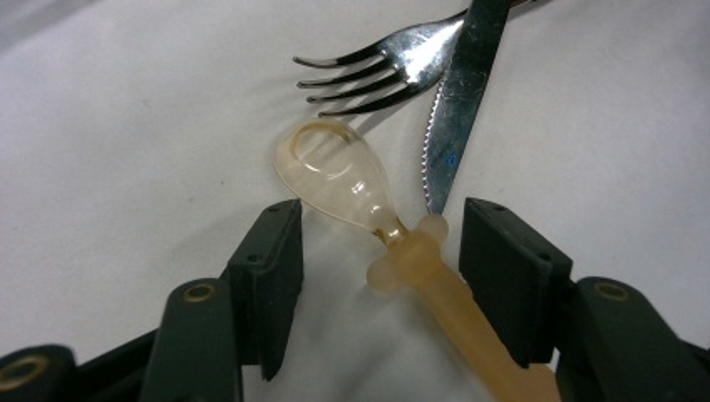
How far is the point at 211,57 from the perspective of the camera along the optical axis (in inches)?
4.79

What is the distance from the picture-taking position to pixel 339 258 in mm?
110

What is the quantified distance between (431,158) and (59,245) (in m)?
0.112

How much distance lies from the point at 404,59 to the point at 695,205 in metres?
0.116

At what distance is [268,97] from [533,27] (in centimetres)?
10.5

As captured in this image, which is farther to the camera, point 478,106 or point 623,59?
point 623,59

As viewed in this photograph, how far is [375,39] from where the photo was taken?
13.0 centimetres

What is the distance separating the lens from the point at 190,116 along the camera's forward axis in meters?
0.116

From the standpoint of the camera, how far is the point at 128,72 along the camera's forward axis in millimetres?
117

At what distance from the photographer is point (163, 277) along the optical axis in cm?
10.3

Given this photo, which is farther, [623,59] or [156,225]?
[623,59]

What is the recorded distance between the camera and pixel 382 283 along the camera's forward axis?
0.107m

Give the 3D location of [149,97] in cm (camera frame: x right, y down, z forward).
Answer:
(-6.6, -3.3, 11.6)

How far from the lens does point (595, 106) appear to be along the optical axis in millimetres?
134

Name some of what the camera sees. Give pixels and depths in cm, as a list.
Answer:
- translucent amber plastic spoon (335,180): 11.6 cm
- serrated knife (461,92): 12.1 cm
- steel fork (380,71): 12.5 cm

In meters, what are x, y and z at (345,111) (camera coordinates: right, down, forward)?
(-0.003, -0.030, 0.122)

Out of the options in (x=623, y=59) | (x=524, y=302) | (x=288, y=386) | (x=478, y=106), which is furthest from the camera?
(x=623, y=59)

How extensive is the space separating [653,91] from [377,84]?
108mm
